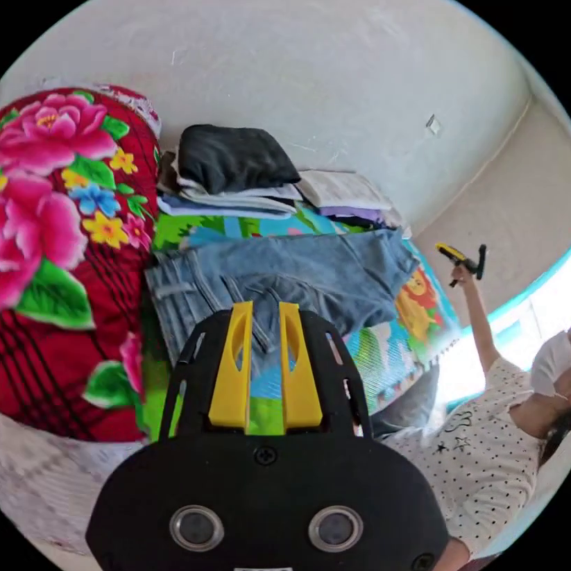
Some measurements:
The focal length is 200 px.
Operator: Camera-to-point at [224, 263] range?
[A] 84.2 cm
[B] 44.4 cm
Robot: [B]
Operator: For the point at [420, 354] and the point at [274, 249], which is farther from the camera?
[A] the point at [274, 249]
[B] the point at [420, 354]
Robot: [B]
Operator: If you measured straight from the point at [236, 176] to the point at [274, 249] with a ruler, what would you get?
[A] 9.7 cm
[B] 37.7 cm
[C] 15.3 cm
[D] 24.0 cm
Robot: [D]
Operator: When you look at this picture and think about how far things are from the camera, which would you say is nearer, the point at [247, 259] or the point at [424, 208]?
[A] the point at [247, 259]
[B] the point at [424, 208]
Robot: [A]
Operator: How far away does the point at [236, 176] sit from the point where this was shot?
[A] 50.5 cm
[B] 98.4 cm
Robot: [A]
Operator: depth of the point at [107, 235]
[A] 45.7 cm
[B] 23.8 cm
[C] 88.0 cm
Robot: [B]
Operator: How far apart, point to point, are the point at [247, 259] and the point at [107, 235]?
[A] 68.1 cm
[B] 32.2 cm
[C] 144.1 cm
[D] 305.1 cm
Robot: [B]
